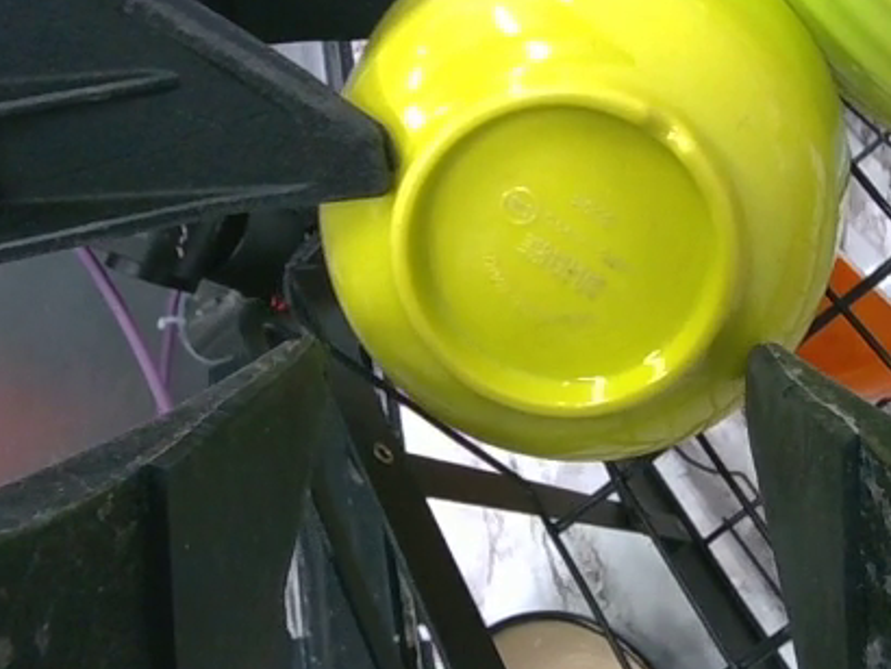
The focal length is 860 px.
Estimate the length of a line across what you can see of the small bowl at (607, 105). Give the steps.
Real span ≈ 7.7 cm
Edges: (396, 150), (833, 236)
Span in pixels = √((833 - 396)² + (236 - 150)²) = 445 px
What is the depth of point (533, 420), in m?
0.15
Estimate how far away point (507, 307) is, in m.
0.14
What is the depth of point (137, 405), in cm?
59.8
